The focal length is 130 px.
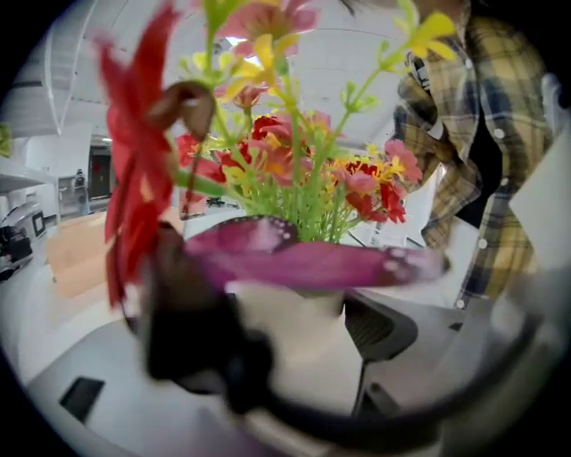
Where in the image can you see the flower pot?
(305, 350)

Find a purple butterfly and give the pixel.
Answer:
[303,261]

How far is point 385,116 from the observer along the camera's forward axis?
6.628ft
